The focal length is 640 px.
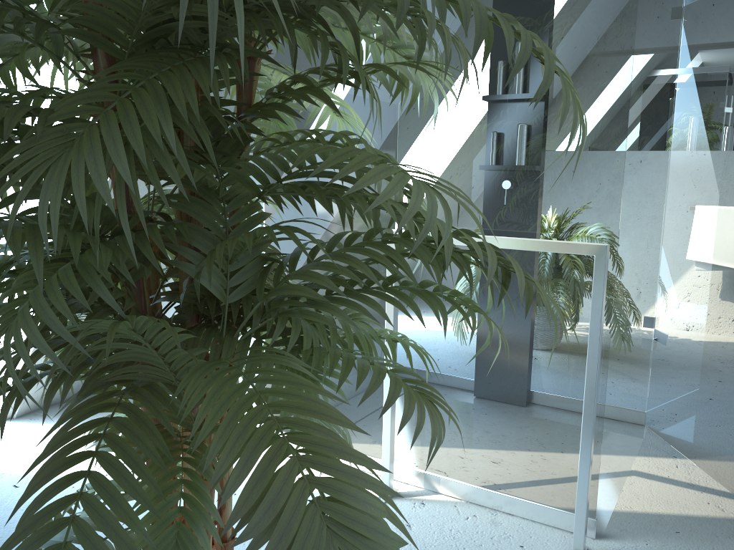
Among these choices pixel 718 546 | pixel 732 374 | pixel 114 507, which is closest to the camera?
pixel 114 507

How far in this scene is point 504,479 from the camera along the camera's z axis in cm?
195

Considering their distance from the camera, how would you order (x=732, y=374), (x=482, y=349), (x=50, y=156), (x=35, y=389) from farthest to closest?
(x=35, y=389) > (x=732, y=374) > (x=482, y=349) > (x=50, y=156)

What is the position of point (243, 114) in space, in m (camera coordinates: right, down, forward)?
(-0.16, -0.21, 0.85)

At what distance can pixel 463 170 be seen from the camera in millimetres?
1897

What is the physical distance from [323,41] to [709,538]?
1841 mm

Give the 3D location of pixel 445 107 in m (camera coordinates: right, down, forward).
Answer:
(0.23, -0.50, 1.90)

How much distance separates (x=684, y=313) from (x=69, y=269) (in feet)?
7.57

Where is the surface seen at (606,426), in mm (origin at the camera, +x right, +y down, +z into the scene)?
(1008, 637, 2672)

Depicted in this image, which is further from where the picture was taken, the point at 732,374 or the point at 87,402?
the point at 732,374

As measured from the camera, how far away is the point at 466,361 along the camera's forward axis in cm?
197

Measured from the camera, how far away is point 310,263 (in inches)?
31.4

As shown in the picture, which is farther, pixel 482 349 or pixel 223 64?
pixel 482 349

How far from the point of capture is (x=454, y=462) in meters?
2.03

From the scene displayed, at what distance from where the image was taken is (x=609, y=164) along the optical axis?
1685mm

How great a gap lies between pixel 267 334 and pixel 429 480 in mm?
1466

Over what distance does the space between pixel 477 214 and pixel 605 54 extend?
0.55 meters

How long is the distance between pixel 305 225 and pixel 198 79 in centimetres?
155

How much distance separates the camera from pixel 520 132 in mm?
1796

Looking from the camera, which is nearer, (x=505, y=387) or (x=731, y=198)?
(x=505, y=387)

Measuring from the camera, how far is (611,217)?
1.70 m

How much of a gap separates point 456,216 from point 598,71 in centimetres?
56

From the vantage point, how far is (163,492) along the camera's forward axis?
29.0 inches
